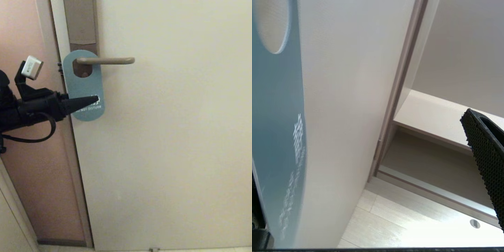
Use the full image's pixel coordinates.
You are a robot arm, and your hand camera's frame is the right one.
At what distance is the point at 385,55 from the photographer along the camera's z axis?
0.66 metres

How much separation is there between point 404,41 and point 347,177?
54.6 cm

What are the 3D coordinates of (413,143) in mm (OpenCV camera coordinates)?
(220, 116, 1497)

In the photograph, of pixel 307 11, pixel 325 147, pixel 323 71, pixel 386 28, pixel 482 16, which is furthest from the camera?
pixel 482 16

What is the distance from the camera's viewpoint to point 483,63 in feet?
4.12

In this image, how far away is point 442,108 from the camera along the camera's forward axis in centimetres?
130.3

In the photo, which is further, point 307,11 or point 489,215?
point 489,215

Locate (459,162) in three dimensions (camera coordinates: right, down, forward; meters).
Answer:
(0.491, 0.226, 1.458)

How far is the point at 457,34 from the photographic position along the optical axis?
1225 millimetres

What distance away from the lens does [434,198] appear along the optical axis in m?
1.23

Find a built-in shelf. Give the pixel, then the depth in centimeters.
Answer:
(448, 123), 119.1 centimeters

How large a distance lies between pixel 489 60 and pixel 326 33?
1.16m

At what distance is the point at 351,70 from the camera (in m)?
0.43

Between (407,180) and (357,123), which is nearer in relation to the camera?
(357,123)

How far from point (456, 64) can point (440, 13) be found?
0.920 ft

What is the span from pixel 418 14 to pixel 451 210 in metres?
0.95

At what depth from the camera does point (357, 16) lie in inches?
14.67

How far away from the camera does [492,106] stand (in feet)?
4.42
